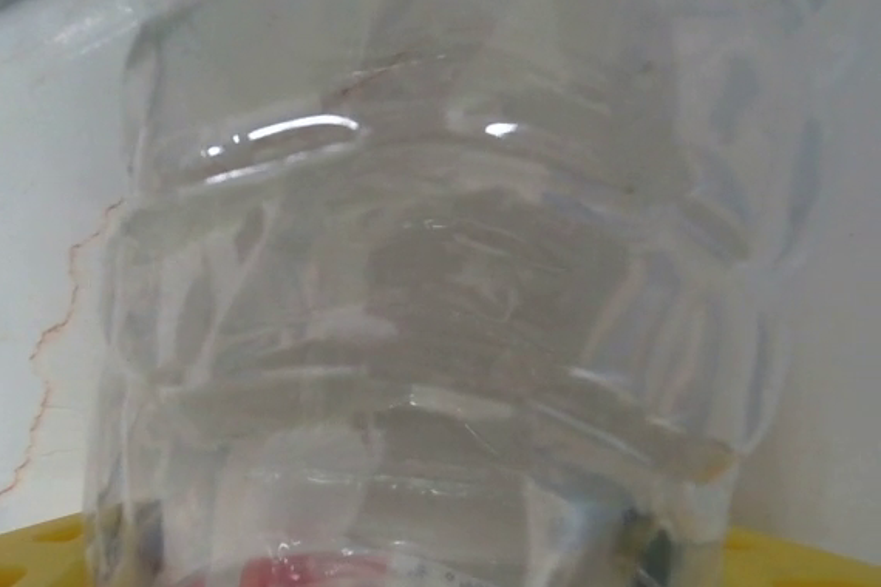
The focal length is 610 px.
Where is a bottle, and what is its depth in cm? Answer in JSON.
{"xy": [467, 210], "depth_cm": 9.3}
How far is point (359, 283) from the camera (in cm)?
9.6
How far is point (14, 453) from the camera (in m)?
0.12
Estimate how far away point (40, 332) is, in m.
0.11
